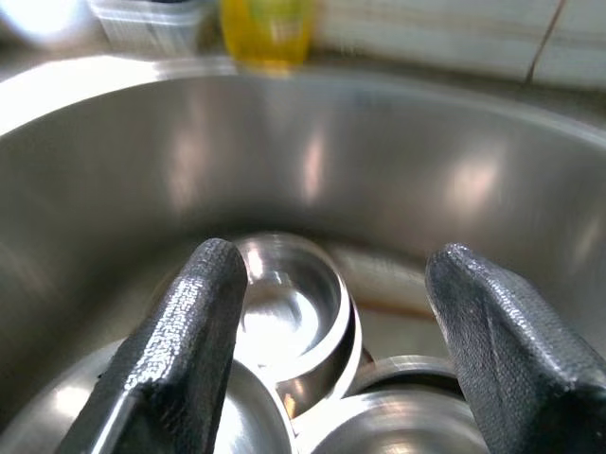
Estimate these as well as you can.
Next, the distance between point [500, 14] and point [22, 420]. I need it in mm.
Around 441 mm.
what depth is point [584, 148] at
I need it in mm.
Point [584, 148] sits about 258 mm away.
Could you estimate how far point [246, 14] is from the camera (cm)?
The camera is 28 cm from point [246, 14].
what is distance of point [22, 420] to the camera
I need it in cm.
About 25 cm.
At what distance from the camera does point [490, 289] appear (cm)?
Maybe 7 cm.
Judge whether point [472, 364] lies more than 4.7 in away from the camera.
No
